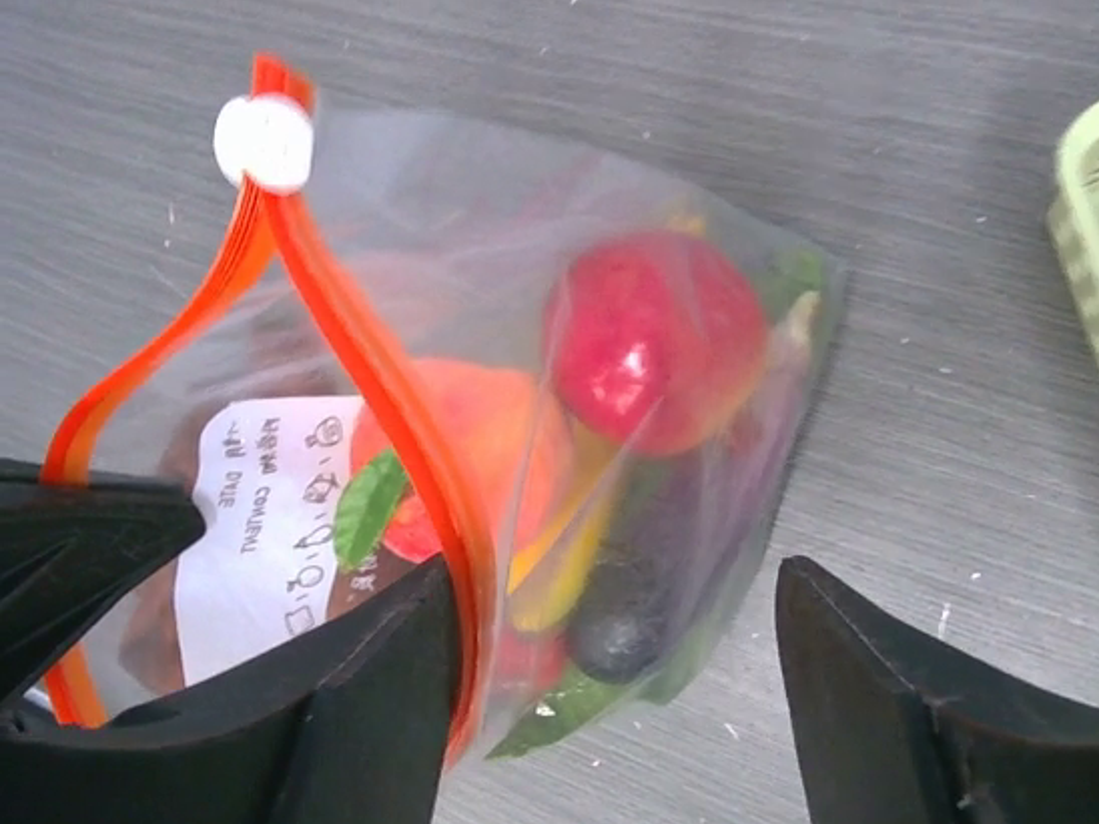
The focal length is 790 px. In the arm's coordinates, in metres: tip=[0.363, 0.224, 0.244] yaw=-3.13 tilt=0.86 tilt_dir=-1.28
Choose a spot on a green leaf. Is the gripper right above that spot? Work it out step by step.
Green leaf: at (372, 496)
Going straight down, the gripper lands at: (776, 487)
Error right in the image ≈ -0.104 m
Error up in the image ≈ 0.006 m
Image right, in the arm's axes = (cos(yaw), sin(yaw)) = (cos(-3.13), sin(-3.13)) = (-1.000, -0.012)
Image up, in the arm's axes = (-sin(yaw), cos(yaw)) = (0.012, -1.000)
Move = error right × image right + error up × image up = -0.104 × (-1.000, -0.012) + 0.006 × (0.012, -1.000) = (0.104, -0.005) m
Goal = tip + move = (0.363, 0.224) + (0.104, -0.005) = (0.467, 0.219) m
Length of the move = √(0.104² + (-0.005)²) = 0.104 m
Lined up (within 0.02 m)? 0.104 ≥ 0.02, so no
